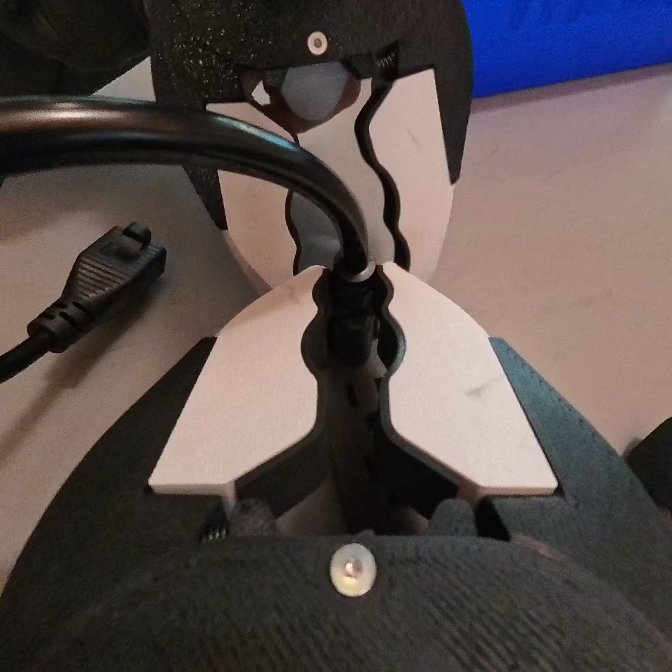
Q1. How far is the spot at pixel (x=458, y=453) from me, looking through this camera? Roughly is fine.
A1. The camera is 0.07 metres from the spot at pixel (x=458, y=453).

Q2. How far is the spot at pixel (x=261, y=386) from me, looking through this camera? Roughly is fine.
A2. The camera is 0.08 metres from the spot at pixel (x=261, y=386).

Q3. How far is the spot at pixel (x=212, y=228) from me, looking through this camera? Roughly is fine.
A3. The camera is 0.23 metres from the spot at pixel (x=212, y=228).

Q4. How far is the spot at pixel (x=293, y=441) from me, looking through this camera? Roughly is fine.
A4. The camera is 0.07 metres from the spot at pixel (x=293, y=441).

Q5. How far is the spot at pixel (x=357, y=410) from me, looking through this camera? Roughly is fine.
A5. The camera is 0.16 metres from the spot at pixel (x=357, y=410).

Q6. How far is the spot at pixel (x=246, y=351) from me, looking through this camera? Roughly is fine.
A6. The camera is 0.09 metres from the spot at pixel (x=246, y=351).

